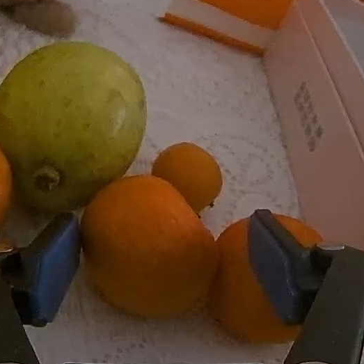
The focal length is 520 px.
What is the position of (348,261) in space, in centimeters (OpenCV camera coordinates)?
(3.3, 1.7, 9.9)

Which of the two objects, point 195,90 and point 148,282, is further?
point 195,90

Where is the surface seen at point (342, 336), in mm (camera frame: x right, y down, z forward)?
(24, 24, 75)

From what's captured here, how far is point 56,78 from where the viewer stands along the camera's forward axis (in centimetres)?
17.3

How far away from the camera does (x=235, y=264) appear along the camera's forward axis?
17.0 centimetres

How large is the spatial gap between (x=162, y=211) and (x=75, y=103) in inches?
1.83

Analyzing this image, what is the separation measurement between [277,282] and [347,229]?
0.386ft

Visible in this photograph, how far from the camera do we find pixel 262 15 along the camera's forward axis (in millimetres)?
339

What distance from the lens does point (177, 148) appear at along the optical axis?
0.721 feet

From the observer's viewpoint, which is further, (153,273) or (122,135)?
(122,135)

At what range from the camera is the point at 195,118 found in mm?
283

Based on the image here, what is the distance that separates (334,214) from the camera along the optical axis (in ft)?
0.761

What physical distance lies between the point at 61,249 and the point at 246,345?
0.100 m

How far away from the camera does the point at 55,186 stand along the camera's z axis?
0.172 metres

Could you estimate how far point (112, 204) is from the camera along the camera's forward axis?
0.164 metres

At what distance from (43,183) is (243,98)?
17.8 cm
